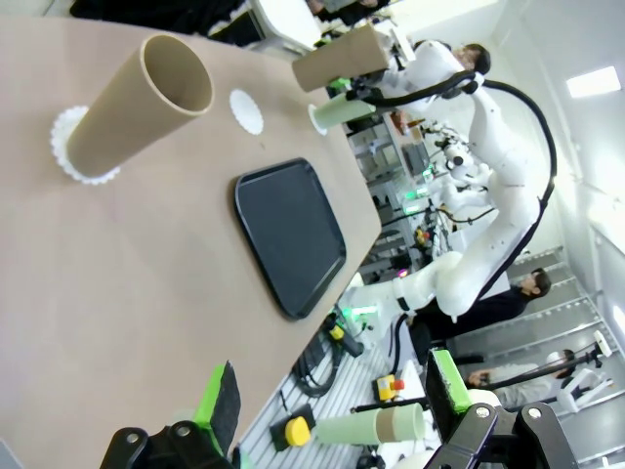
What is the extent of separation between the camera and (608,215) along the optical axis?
265.1 centimetres

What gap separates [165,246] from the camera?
407mm

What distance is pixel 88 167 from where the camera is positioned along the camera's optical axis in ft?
1.02

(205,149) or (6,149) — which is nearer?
(6,149)

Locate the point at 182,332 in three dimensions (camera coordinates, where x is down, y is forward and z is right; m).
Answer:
(0.107, 0.391, -0.146)

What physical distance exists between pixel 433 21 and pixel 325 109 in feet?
12.88

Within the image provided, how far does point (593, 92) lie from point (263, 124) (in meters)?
3.57

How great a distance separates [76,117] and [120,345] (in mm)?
266

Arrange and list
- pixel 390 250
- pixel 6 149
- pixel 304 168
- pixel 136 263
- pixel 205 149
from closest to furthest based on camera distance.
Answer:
pixel 6 149 < pixel 136 263 < pixel 205 149 < pixel 304 168 < pixel 390 250

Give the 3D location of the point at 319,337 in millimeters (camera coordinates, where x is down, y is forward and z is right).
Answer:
(242, 876, 35)

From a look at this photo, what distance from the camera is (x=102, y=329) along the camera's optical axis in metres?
0.32

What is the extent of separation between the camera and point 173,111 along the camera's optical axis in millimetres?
247

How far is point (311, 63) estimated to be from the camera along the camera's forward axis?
1.908 feet

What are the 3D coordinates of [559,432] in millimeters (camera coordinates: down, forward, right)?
(51, 68, 68)

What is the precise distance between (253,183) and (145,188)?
0.21 meters

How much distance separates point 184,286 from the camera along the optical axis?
415mm

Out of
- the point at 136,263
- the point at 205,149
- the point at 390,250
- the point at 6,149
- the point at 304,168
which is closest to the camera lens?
the point at 6,149

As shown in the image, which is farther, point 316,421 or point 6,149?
point 316,421

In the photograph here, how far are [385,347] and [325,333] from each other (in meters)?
0.47

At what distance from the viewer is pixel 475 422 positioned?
0.269 feet

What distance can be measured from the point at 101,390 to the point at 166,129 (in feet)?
0.85

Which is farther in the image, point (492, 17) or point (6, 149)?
point (492, 17)

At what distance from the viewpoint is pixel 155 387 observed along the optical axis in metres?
0.35
